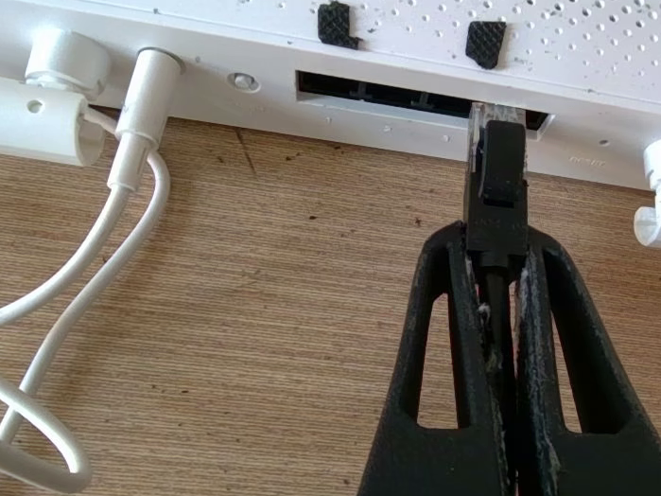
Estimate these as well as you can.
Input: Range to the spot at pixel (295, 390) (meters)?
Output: Close to 0.141 m.
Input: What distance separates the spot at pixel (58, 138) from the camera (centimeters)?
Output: Roughly 12.9 cm.
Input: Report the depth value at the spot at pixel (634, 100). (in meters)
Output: It's 0.128 m away.
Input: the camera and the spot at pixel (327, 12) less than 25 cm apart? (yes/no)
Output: yes
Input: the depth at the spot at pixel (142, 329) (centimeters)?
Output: I'd say 14.6 cm.
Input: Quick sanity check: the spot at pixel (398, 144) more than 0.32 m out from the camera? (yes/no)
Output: no
